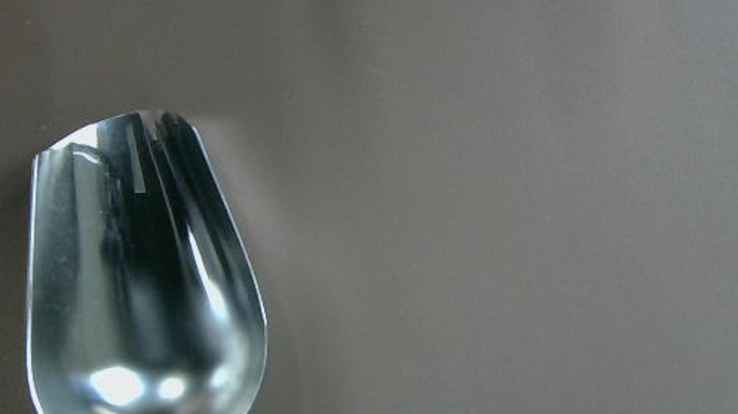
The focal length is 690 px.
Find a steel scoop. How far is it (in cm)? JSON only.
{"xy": [149, 316], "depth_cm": 28.5}
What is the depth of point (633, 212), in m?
0.32
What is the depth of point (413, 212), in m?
0.32
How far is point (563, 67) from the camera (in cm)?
31.4
